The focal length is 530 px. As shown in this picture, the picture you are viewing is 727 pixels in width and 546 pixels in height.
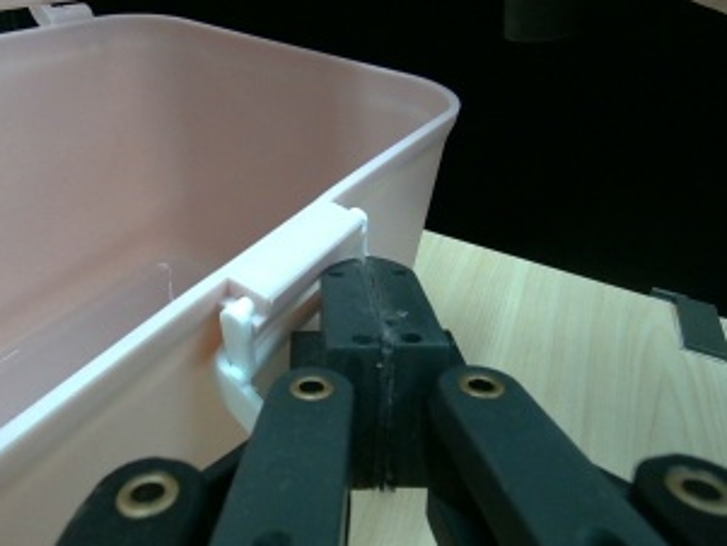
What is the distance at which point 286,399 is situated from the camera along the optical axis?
66 millimetres

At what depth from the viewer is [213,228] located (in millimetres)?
281

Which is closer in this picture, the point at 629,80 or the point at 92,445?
the point at 92,445

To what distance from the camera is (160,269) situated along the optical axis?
0.29 m

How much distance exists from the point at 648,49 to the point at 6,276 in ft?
2.31

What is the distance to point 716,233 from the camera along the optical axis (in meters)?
0.74

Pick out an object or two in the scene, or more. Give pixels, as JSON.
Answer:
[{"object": "white latch", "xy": [286, 293]}]

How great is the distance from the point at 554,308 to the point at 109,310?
23.9cm

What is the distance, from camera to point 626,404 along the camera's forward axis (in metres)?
0.25

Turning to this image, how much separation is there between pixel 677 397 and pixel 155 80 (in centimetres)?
29.4

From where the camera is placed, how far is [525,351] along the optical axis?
0.892 feet

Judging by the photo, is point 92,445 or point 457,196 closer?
point 92,445

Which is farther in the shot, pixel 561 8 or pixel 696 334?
pixel 696 334

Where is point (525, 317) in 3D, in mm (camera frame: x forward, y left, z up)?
(293, -87, -24)

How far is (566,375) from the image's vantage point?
26.2 centimetres

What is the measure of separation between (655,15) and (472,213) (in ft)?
1.09

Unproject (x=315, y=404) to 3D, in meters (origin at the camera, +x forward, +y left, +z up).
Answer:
(0.065, 0.006, -0.016)

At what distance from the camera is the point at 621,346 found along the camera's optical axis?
0.931 ft
